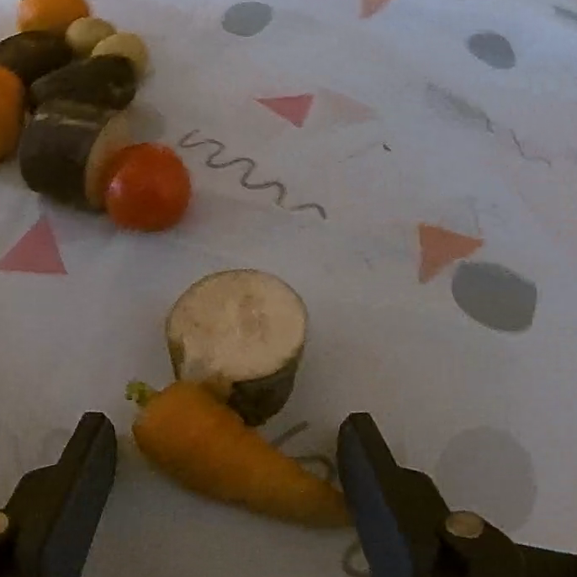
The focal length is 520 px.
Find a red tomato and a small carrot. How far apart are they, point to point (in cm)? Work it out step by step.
Red tomato: at (150, 182), depth ≈ 15.4 cm
Small carrot: at (187, 432), depth ≈ 10.6 cm
Offset across the image ≈ 6.4 cm
Depth offset = 15.4 - 10.6 = 4.8 cm
Straight-line distance = √(offset across the image² + depth offset²) = √(6.4² + 4.8²) = 8.0 cm
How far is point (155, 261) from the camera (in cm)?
15.9
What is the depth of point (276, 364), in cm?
11.0
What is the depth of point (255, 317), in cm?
11.9
